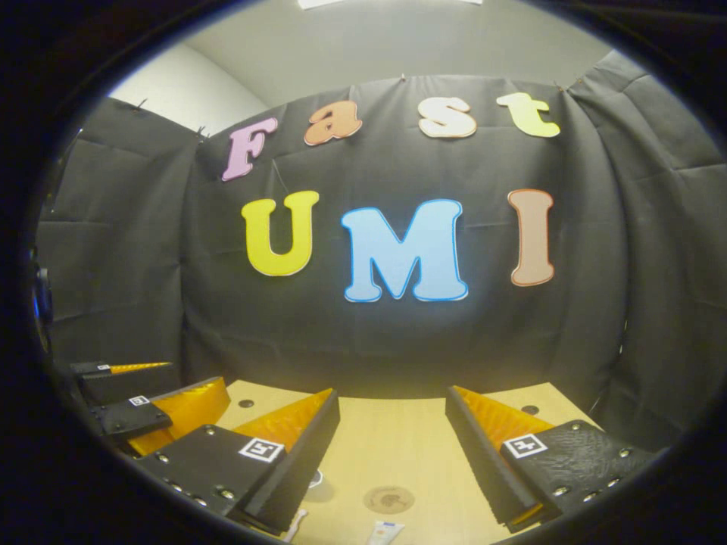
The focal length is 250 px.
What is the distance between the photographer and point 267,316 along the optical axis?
761 millimetres

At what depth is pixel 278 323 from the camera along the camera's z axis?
2.473 ft

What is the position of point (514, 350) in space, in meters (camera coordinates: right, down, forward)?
(0.452, 0.268, 0.601)

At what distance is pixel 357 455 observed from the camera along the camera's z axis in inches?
15.91

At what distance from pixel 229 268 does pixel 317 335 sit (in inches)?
16.73

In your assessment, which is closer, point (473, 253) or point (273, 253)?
point (473, 253)

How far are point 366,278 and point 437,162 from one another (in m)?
0.45

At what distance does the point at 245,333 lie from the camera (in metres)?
0.78

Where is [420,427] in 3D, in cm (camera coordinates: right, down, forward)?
(13.4, 45.4, 49.8)

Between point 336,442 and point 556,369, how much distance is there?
72.5cm

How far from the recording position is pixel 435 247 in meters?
0.64

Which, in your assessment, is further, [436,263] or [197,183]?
[197,183]

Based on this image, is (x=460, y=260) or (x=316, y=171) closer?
(x=460, y=260)

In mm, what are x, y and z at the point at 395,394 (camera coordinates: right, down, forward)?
(92, 442, 683)

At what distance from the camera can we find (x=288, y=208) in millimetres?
753

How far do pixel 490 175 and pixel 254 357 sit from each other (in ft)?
3.44

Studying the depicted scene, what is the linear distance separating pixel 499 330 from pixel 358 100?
1030mm

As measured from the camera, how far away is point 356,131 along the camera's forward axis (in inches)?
27.82

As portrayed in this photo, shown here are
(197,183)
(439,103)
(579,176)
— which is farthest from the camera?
(197,183)

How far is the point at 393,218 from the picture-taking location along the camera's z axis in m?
0.67

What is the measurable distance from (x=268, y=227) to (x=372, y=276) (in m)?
0.40

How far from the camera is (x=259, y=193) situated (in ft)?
2.55

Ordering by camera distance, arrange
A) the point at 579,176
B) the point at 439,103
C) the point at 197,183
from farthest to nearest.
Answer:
1. the point at 197,183
2. the point at 439,103
3. the point at 579,176
